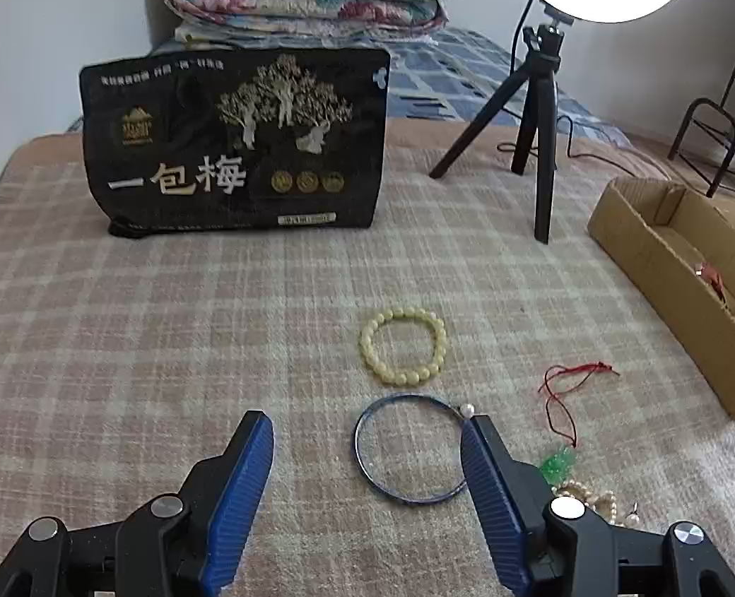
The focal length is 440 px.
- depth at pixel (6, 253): 29.4 centimetres
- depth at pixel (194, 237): 33.6 centimetres
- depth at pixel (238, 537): 7.9 centimetres
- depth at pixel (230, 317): 27.9 centimetres
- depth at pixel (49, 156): 40.4 centimetres
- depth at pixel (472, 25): 142.4 centimetres
